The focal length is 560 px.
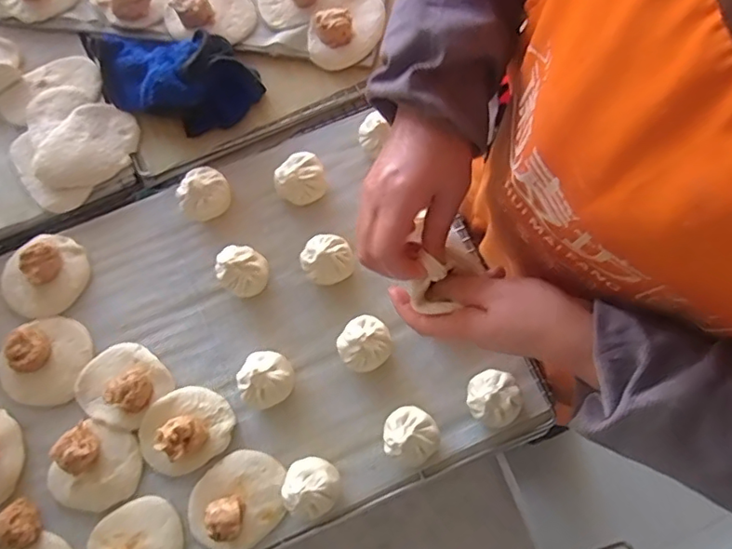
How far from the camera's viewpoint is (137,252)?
62.4 centimetres

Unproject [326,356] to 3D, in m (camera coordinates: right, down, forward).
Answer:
(-0.041, 0.087, 0.587)

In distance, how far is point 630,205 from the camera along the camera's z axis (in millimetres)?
261

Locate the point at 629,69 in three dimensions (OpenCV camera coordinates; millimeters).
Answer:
(114, -89, 235)

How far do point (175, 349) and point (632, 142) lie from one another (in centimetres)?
49.3

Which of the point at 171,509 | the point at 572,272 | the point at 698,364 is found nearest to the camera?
the point at 698,364

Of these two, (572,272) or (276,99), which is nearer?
(572,272)

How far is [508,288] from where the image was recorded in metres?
0.374

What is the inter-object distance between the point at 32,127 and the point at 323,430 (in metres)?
0.474

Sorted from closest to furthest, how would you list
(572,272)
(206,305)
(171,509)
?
(572,272), (171,509), (206,305)

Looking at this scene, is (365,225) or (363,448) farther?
(363,448)

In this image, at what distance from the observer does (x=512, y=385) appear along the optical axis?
531mm

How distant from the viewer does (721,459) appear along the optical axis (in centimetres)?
30.4

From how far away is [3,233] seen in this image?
633mm

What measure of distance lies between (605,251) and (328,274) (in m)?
0.320

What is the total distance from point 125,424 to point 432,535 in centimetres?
33.3

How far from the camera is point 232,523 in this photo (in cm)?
51.6

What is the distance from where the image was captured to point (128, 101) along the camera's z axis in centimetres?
63.3

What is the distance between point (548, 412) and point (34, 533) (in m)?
0.508

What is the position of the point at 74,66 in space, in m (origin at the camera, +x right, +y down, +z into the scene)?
(-0.342, -0.245, 0.673)

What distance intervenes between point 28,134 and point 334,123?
1.132ft

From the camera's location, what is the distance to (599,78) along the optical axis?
0.826 ft

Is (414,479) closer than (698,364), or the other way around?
(698,364)
